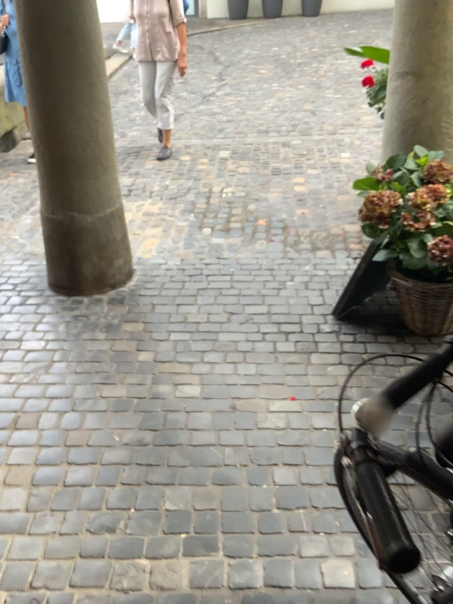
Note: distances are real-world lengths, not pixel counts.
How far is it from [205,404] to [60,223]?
129 cm

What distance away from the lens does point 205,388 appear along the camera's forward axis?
253cm

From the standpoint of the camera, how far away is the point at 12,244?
4.05 m

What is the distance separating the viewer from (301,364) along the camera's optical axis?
2650mm

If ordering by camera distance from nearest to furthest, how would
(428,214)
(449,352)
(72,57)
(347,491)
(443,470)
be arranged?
(347,491) → (449,352) → (443,470) → (428,214) → (72,57)

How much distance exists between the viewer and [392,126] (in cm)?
288

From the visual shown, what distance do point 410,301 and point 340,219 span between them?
1.48m

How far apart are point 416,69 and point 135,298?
5.55ft

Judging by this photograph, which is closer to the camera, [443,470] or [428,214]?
[443,470]

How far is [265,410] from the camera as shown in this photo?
2.39m

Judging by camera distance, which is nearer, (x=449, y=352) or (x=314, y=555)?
(x=449, y=352)

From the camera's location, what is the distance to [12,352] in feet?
9.24

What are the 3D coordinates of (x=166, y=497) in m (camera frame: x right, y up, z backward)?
(-0.19, -0.60, -2.02)

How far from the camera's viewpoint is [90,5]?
2796 millimetres

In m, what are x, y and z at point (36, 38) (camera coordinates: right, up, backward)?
(-0.82, 1.14, -2.76)

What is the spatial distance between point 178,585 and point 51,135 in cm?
207

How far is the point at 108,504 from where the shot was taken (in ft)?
6.57

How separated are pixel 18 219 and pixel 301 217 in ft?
6.39

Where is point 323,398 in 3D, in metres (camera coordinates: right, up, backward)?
(0.36, -0.36, -2.46)

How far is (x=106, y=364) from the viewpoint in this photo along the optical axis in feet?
8.89

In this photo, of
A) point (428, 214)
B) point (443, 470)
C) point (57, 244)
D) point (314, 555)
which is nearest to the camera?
point (443, 470)

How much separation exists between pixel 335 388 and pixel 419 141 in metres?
1.22

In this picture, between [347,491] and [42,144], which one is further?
[42,144]
